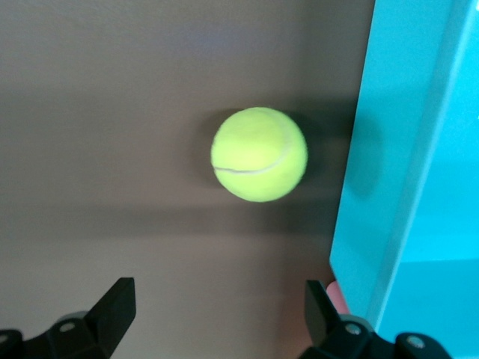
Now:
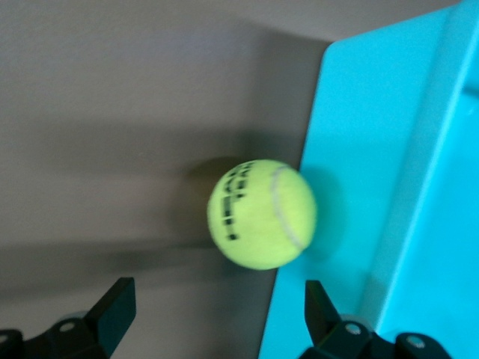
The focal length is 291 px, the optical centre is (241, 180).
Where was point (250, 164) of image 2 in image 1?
moved
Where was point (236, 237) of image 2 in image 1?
moved
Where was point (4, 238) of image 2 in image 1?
[120, 110]
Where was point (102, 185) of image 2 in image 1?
[179, 65]
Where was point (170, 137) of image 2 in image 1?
[228, 16]
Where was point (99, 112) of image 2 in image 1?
[170, 0]
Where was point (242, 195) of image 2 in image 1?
moved
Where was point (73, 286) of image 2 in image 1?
[168, 152]
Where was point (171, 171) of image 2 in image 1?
[232, 50]
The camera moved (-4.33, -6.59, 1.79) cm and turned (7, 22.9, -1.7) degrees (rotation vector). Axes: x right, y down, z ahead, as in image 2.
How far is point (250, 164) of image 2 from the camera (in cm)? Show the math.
In image 1: it moved, so can't triangulate
Estimated depth: about 17.3 cm
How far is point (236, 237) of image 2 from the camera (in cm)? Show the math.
In image 1: it moved, so can't triangulate
Estimated depth: about 16.2 cm
